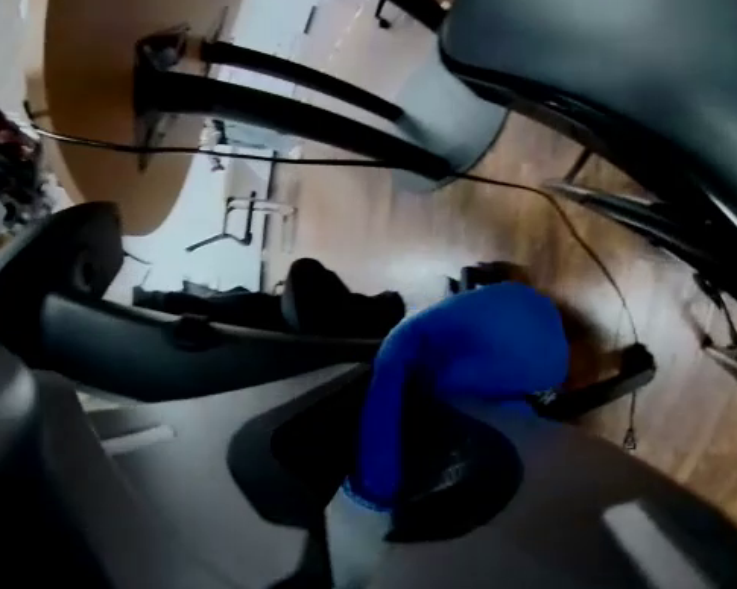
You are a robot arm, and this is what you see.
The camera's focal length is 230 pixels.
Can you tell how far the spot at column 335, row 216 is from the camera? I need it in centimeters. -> Roughly 125.4 cm from the viewpoint.
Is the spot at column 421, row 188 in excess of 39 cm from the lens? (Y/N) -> Y
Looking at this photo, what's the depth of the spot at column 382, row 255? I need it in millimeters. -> That's 878 mm.
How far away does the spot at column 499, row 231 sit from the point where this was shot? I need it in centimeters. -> 47.7 cm or so.
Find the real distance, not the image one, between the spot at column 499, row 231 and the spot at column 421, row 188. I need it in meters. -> That's roughly 0.306 m.
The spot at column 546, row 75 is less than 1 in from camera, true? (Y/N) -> N
